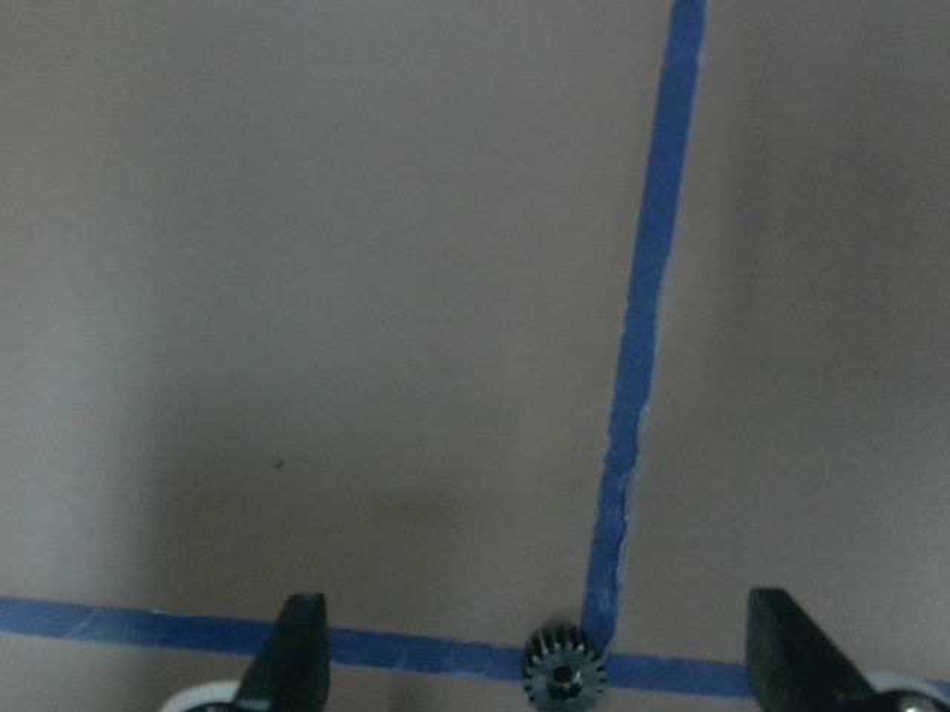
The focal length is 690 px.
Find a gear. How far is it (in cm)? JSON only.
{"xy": [561, 666], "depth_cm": 18.6}
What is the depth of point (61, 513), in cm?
18.6
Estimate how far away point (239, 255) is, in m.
0.18
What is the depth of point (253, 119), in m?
0.18
